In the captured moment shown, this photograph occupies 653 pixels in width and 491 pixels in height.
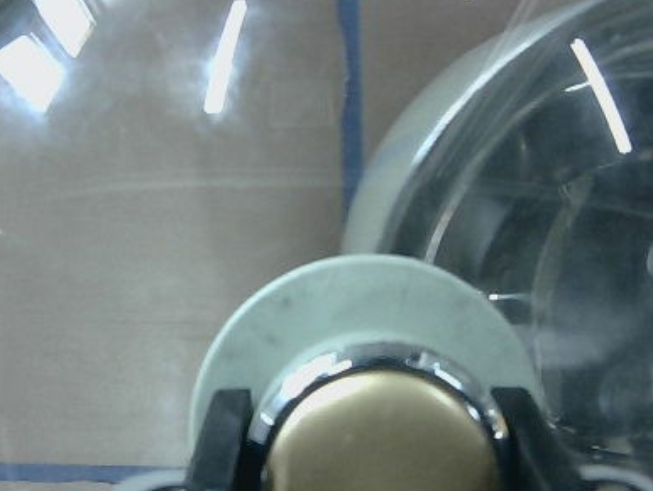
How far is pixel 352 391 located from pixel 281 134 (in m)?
0.239

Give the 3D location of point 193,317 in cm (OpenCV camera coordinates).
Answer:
(-6.2, 3.3, 36.3)

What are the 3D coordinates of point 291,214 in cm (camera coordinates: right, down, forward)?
(-1.6, -1.4, 35.8)

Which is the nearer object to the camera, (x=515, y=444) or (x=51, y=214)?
(x=515, y=444)

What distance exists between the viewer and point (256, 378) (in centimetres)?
15.0

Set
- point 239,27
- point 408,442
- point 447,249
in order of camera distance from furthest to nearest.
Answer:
point 239,27 → point 447,249 → point 408,442

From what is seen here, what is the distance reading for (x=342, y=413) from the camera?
131 mm

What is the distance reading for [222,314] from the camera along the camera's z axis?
0.363 m

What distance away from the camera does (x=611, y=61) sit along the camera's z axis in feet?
0.676

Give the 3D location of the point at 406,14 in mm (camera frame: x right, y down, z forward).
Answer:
(36, -104, 354)

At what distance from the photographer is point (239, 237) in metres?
0.360

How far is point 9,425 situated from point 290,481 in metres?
0.282

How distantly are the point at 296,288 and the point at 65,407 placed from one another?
10.04 inches

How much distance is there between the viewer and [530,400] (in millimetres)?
141

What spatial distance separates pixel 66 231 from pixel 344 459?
263 millimetres

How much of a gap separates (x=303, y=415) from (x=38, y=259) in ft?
0.869

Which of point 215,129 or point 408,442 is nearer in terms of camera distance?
point 408,442

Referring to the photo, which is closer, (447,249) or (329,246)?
(447,249)

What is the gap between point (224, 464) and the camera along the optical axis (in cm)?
12.4

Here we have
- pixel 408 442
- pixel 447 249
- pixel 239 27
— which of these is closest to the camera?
pixel 408 442

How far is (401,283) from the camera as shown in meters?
0.152

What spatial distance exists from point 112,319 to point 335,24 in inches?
6.68

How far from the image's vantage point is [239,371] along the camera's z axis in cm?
15.1
